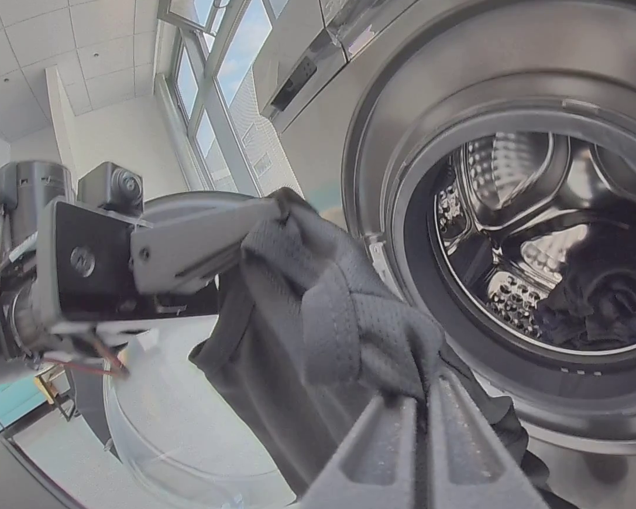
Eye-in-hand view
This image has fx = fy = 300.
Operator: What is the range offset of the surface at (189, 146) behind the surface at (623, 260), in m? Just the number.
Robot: 3.48
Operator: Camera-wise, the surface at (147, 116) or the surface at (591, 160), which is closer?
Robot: surface at (591, 160)
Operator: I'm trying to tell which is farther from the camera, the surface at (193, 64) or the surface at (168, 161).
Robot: surface at (168, 161)
